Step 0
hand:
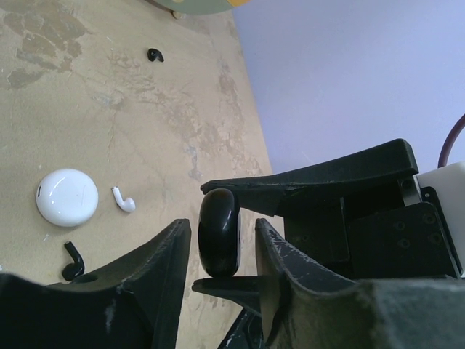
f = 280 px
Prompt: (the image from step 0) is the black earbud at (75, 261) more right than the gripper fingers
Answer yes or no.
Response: no

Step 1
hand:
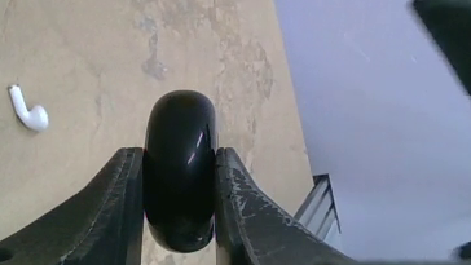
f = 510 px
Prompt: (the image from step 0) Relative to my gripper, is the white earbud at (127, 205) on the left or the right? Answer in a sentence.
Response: I'm going with left.

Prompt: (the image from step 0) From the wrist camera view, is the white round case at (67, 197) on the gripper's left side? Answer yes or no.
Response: yes

